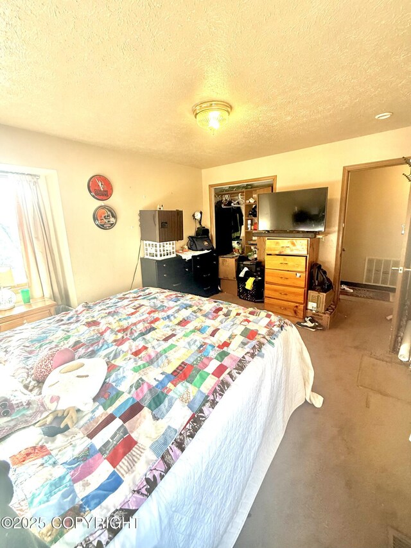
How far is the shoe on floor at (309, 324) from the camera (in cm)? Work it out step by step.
Edge pixels: (297, 321), (322, 329)
Physical size ≈ 35.6 cm
Apparent size = √((322 - 297)² + (329 - 321)²) = 26 px
Focal length ≈ 230 px
Depth = focal length · physical size / apparent size = 230 · 35.6 / 26 = 314.9 cm
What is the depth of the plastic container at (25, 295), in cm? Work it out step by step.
Edge pixels: (24, 288), (26, 303)
Physical size ≈ 17.3 cm
Apparent size = √((26 - 24)² + (303 - 288)²) = 15 px
Depth = focal length · physical size / apparent size = 230 · 17.3 / 15 = 265.3 cm
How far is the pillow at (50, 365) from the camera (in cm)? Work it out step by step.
Edge pixels: (32, 379), (72, 349)
Physical size ≈ 25.5 cm
Apparent size = √((72 - 32)² + (379 - 349)²) = 50 px
Depth = focal length · physical size / apparent size = 230 · 25.5 / 50 = 117.3 cm
